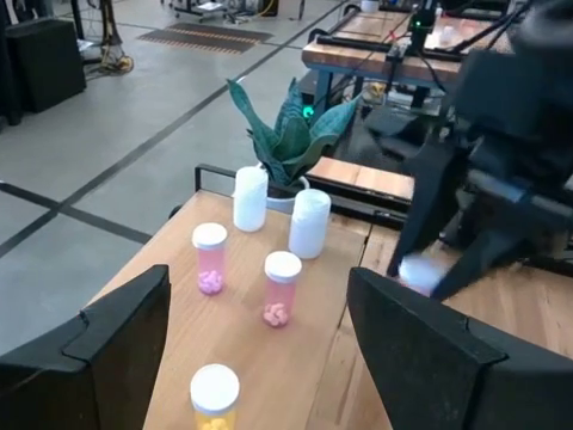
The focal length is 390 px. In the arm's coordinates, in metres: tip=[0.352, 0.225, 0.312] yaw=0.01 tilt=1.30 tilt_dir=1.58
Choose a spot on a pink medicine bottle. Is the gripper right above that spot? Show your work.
Pink medicine bottle: pixel (209, 234)
Spot straight below the gripper: below the picture
Error right in the picture ≈ -0.028 m
Error up in the picture ≈ 0.163 m
Picture right, in the arm's axes = (cos(yaw), sin(yaw)) = (cos(0.01), sin(0.01)) = (1.000, 0.010)
Picture up, in the arm's axes = (-sin(yaw), cos(yaw)) = (-0.010, 1.000)
Move = error right × picture right + error up × picture up = -0.028 × (1.000, 0.010) + 0.163 × (-0.010, 1.000) = (-0.030, 0.163) m
Goal = tip + move = (0.352, 0.225) + (-0.030, 0.163) = (0.322, 0.388) m
Length of the move = √((-0.030)² + 0.163²) = 0.166 m
Lined up (within 0.02 m)? 0.166 ≥ 0.02, so no
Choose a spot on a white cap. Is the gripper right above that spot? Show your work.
White cap: pixel (214, 386)
Spot straight below the gripper: below the picture
Error right in the picture ≈ -0.020 m
Error up in the picture ≈ 0.038 m
Picture right, in the arm's axes = (cos(yaw), sin(yaw)) = (cos(0.01), sin(0.01)) = (1.000, 0.010)
Picture up, in the arm's axes = (-sin(yaw), cos(yaw)) = (-0.010, 1.000)
Move = error right × picture right + error up × picture up = -0.020 × (1.000, 0.010) + 0.038 × (-0.010, 1.000) = (-0.020, 0.038) m
Goal = tip + move = (0.352, 0.225) + (-0.020, 0.038) = (0.332, 0.263) m
Length of the move = √((-0.020)² + 0.038²) = 0.043 m
Lined up (within 0.02 m)? 0.043 ≥ 0.02, so no
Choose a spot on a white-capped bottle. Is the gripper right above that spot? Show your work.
White-capped bottle: pixel (251, 179)
Spot straight below the gripper: below the picture
Error right in the picture ≈ 0.007 m
Error up in the picture ≈ 0.247 m
Picture right, in the arm's axes = (cos(yaw), sin(yaw)) = (cos(0.01), sin(0.01)) = (1.000, 0.010)
Picture up, in the arm's axes = (-sin(yaw), cos(yaw)) = (-0.010, 1.000)
Move = error right × picture right + error up × picture up = 0.007 × (1.000, 0.010) + 0.247 × (-0.010, 1.000) = (0.005, 0.247) m
Goal = tip + move = (0.352, 0.225) + (0.005, 0.247) = (0.357, 0.472) m
Length of the move = √(0.005² + 0.247²) = 0.247 m
Lined up (within 0.02 m)? 0.247 ≥ 0.02, so no
